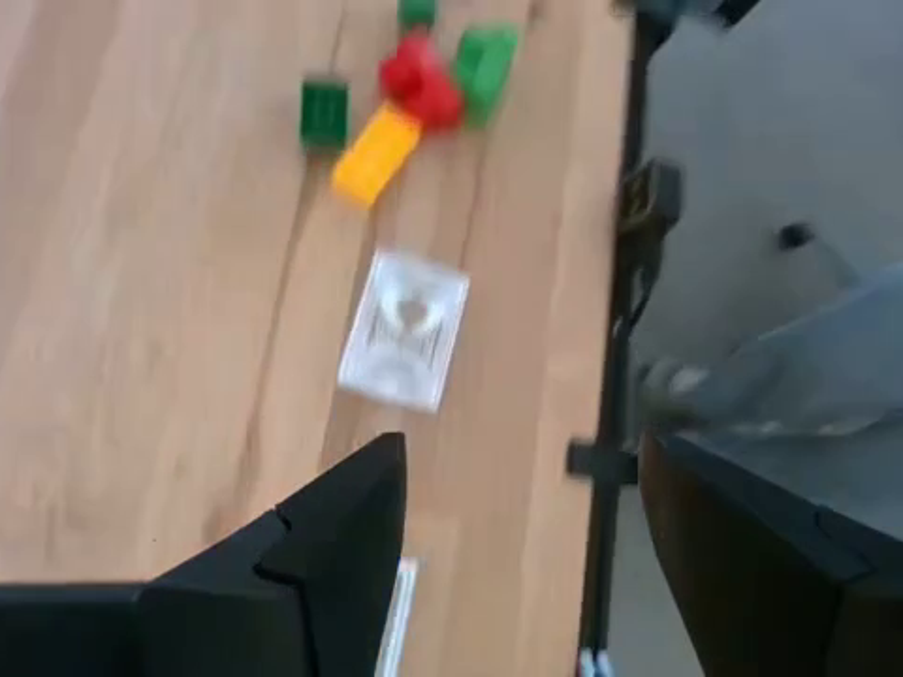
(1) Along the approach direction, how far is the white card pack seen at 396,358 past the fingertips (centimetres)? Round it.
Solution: 26
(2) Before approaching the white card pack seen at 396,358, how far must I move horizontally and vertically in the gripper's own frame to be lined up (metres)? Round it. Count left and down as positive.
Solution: (0.05, 0.08)
